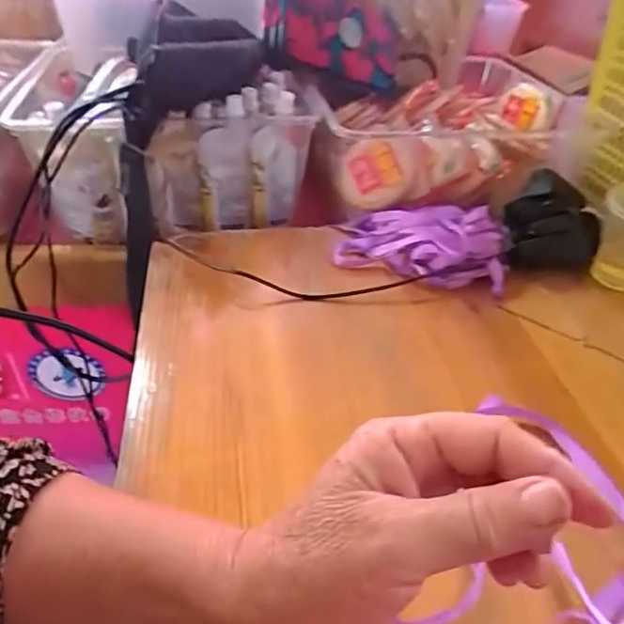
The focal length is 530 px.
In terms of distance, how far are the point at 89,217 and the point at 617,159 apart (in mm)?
562

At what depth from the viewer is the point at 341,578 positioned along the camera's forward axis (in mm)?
167

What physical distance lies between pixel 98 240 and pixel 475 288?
1.280ft

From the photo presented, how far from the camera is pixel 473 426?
0.622 feet

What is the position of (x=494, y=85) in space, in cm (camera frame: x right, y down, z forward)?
(28.6, -35.6, 83.0)

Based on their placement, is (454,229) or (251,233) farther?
(251,233)

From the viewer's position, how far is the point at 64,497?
0.792ft

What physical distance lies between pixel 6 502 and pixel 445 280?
1.185 feet

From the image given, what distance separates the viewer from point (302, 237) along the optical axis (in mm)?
523

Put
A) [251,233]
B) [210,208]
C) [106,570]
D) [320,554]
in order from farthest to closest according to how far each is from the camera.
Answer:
[210,208] → [251,233] → [106,570] → [320,554]

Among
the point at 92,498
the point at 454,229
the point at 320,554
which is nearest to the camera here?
the point at 320,554

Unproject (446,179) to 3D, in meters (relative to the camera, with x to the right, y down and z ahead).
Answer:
(0.144, -0.141, 0.565)

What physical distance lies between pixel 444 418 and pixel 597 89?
1.844 feet

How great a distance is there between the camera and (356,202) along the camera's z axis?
57.7 cm

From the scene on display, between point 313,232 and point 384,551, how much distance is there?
1.319ft

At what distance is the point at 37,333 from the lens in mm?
522

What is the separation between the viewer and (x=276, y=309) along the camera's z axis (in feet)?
1.501

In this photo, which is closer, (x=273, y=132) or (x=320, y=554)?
(x=320, y=554)

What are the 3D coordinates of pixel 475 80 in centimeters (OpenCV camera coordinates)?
(24.5, -34.9, 79.7)

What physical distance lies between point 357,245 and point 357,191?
83 millimetres

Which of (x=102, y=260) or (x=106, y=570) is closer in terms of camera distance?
(x=106, y=570)

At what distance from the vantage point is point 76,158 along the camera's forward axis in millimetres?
513

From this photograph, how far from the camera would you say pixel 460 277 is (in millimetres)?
472
